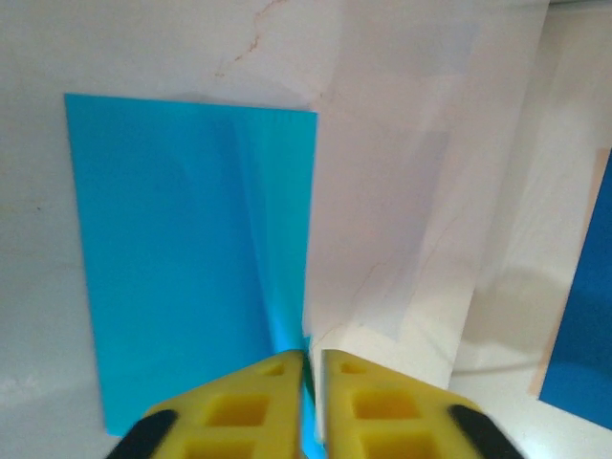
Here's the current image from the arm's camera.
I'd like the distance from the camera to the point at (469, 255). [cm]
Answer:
50.4
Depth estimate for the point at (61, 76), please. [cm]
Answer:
8.4
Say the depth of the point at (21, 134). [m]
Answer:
0.080
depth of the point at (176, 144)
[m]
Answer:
0.110
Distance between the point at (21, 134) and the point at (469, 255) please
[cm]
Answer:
51.1
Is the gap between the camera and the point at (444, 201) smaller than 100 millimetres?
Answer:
No.
